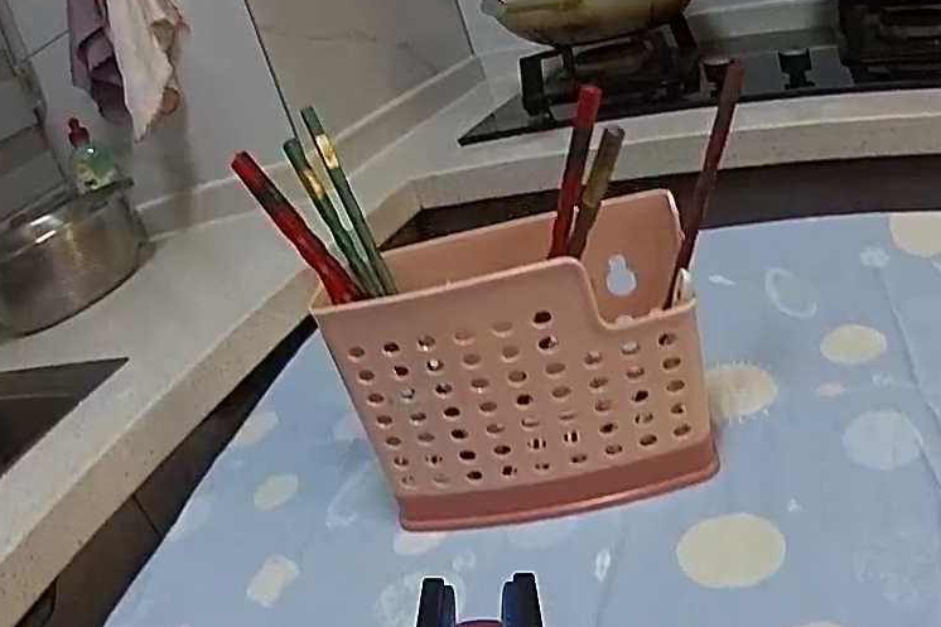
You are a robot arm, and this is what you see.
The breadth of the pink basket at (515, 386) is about 180 millimeters.
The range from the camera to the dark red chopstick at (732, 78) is 354 millimeters.
